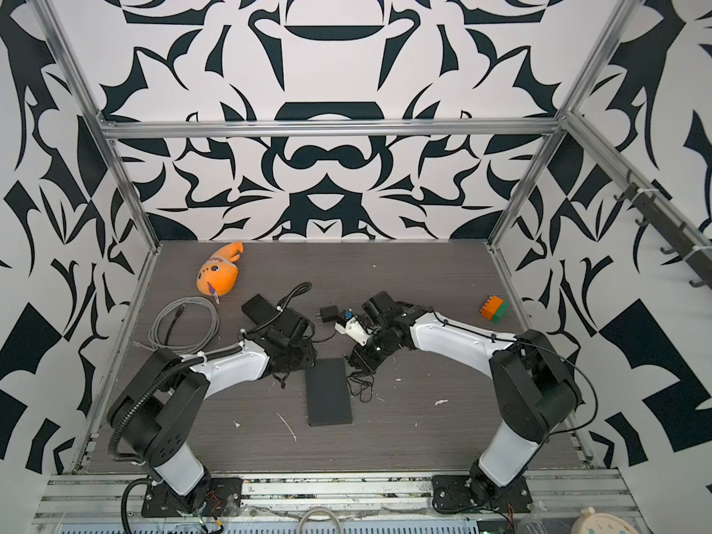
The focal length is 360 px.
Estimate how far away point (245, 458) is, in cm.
81.7
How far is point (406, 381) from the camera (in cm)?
92.5
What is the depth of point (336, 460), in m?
0.807
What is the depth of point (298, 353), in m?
0.814
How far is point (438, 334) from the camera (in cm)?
61.0
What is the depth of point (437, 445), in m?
0.829
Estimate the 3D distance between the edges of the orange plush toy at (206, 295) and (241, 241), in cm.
24.1
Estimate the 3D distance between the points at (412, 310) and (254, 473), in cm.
49.1
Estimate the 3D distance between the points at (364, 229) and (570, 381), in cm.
83.6
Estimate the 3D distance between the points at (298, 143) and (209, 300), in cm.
51.8
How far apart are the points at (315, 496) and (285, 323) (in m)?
0.378
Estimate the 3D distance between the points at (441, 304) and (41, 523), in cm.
107.4
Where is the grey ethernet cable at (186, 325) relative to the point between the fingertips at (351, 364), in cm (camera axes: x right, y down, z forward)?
-45.8, -8.4, 11.4
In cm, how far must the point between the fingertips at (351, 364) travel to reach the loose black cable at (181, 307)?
51.8
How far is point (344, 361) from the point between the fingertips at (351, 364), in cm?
2.0
